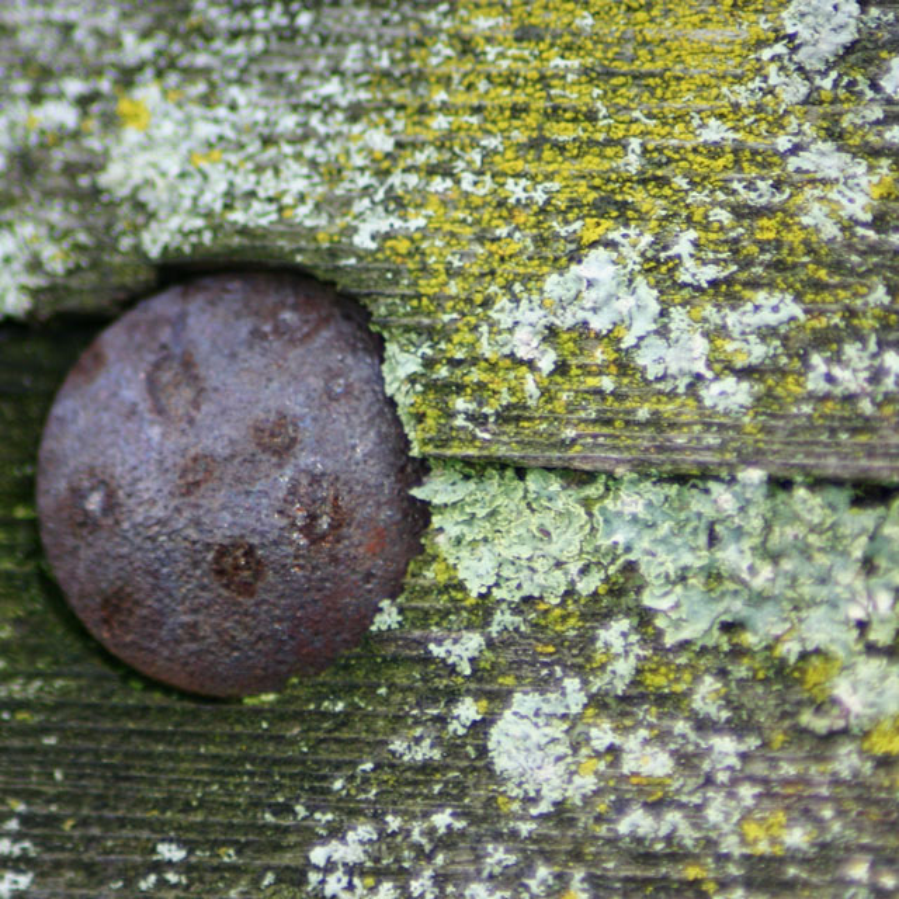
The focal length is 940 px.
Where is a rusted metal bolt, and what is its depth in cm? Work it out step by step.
Location: (228, 485)
Edges: (211, 691), (249, 274)
Size in the image = √((249 - 211)² + (691 - 274)²) = 419 px
True size ≈ 2.5 cm
Depth = focal length × true size / size in the image = 940 × 2.5 / 419 = 5.6 cm
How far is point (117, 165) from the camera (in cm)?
6.0
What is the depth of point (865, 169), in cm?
5.5
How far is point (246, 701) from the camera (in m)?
0.058
